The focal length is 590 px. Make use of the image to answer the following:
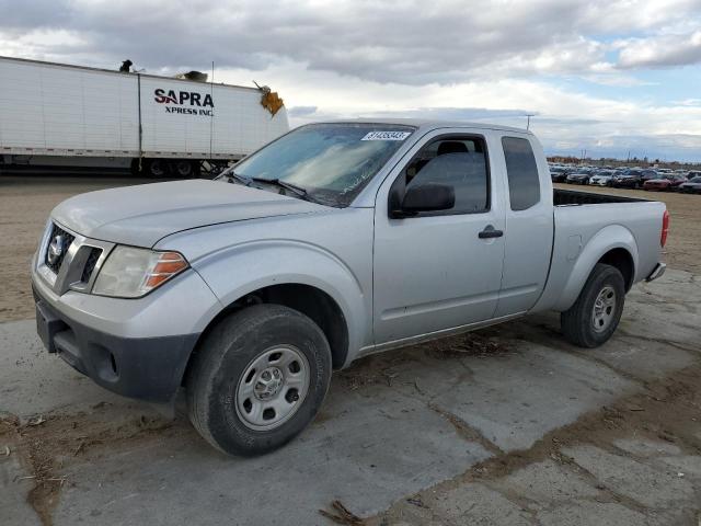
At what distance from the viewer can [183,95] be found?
20.5 m

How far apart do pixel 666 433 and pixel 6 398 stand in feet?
13.6

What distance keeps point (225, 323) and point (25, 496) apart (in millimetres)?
1184

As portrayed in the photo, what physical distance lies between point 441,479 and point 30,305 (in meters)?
4.33

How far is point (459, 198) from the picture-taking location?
13.0ft

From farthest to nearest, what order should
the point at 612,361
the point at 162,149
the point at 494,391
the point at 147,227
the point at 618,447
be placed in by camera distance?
the point at 162,149 → the point at 612,361 → the point at 494,391 → the point at 618,447 → the point at 147,227

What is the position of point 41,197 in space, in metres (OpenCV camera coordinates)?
(-7.76, -1.63, 14.80)

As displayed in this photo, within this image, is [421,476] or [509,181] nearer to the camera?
[421,476]

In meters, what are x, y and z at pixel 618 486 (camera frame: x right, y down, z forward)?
(1.40, 1.17, 3.09)

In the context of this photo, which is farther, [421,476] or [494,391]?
[494,391]

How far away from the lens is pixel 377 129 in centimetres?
398

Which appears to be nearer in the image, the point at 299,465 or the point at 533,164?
the point at 299,465

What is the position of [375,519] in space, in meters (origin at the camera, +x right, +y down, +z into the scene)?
(0.11, 1.16, 2.68)

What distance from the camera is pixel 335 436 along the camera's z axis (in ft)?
11.2

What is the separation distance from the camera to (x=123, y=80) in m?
18.9

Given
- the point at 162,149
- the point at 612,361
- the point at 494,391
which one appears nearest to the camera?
the point at 494,391

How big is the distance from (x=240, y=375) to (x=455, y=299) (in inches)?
65.1

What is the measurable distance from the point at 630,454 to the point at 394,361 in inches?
70.8

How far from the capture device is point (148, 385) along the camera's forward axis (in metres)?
2.75

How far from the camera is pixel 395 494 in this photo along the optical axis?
287 cm

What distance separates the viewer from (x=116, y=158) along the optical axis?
2027 cm

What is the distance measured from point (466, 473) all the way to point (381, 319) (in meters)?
1.00

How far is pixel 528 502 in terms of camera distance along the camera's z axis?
2883 millimetres
